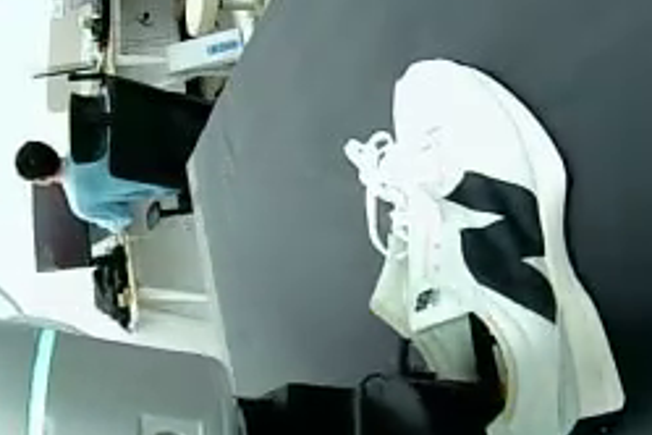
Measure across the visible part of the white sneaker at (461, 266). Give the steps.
Real span ≈ 12.7 cm
Endpoints: (374, 289), (564, 240)
Apparent span = √((564 − 374)² + (289 − 240)²) = 196 px
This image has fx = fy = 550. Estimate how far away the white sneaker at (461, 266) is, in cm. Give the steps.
Distance from the camera = focal length × real span ÷ apparent span = 550 × 12.7 ÷ 196 = 35.6 cm
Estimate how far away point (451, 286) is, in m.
0.313
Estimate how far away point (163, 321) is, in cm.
310.5
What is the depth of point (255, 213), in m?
0.844
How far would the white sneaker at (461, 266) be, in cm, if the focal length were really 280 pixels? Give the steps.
Distance from the camera = focal length × real span ÷ apparent span = 280 × 12.7 ÷ 196 = 18.1 cm
